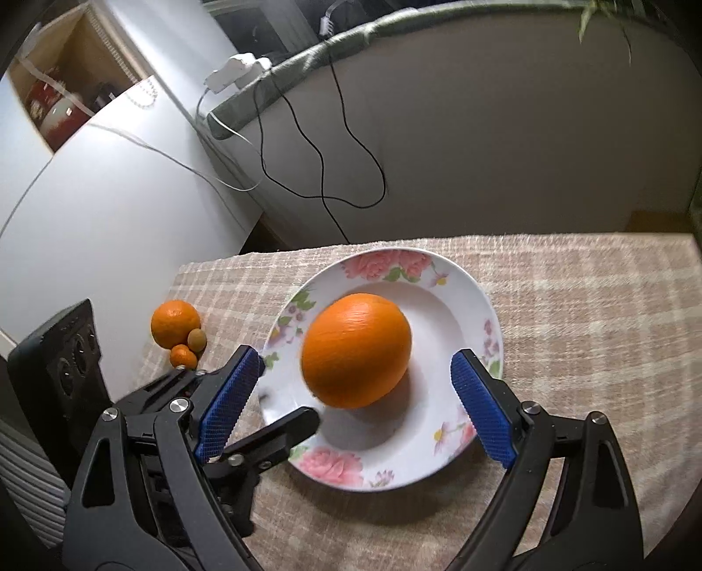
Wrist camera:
For the brownish fruit near <198, 339> and the large orange near <356, 349>, whose distance to the camera is larger?
the brownish fruit
Tell me how wide the large orange near <356, 349> is. [cm]
7.3 cm
How far from the large orange near <356, 349> is the brownish fruit near <198, 339>? [cm]
25.5 cm
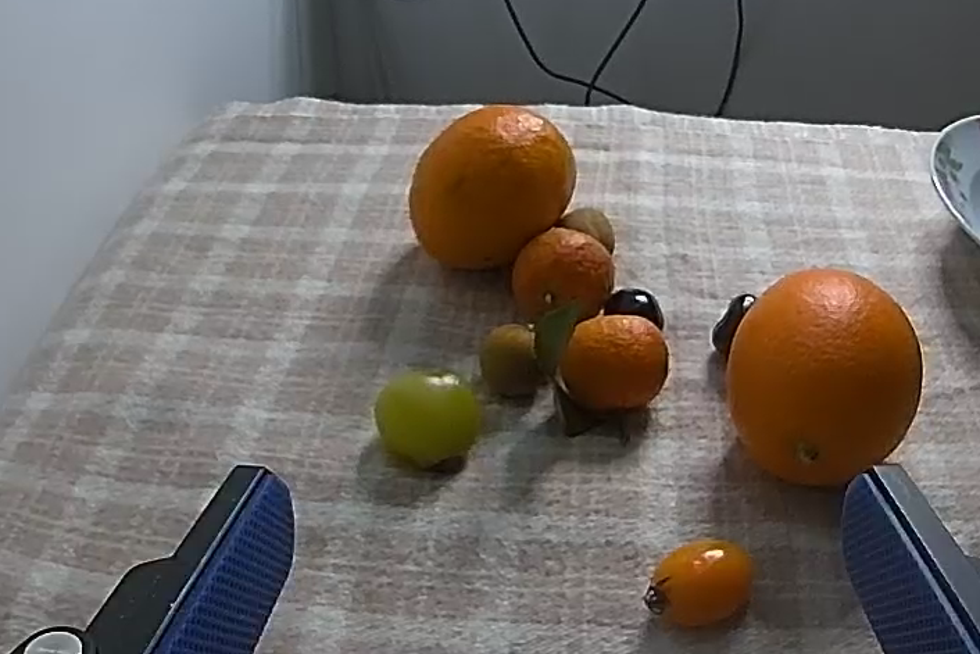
For the green fruit near <426, 417> and the small orange kumquat near <700, 582>, whose distance to the camera is larger?
the green fruit
Tell me how wide the green fruit near <426, 417> is. [cm]
3.6 cm
How far from the small orange kumquat near <700, 582> is the green fruit near <426, 417>? [cm]
10.3 cm
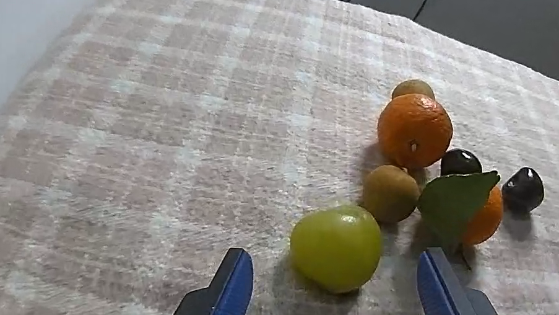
For the kiwi near <391, 193> and the yellow-green fruit near <336, 248>, whose distance to the camera is larger?
the kiwi
Tell me how wide the kiwi near <391, 193> is. [cm]
2.5 cm
How far from the table near <145, 131> is the yellow-green fruit near <336, 248>? [cm]
10.7 cm
